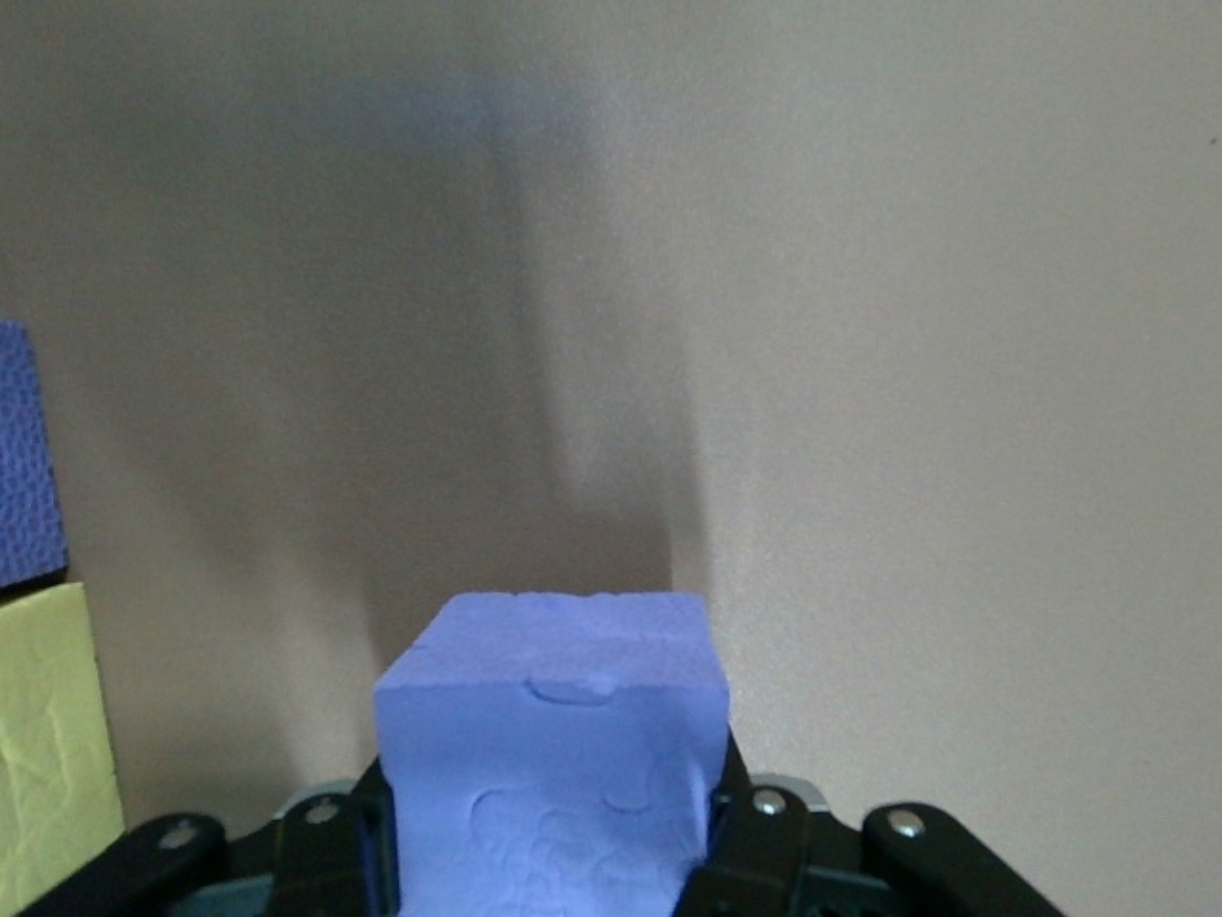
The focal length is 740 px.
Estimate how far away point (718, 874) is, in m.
0.090
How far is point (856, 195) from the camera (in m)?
0.189
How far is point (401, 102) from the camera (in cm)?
17.9
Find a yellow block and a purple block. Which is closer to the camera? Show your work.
Yellow block: at (62, 812), depth ≈ 16.4 cm
Purple block: at (554, 734), depth ≈ 11.4 cm
Depths: 11.4 < 16.4
Closer to the camera: purple block
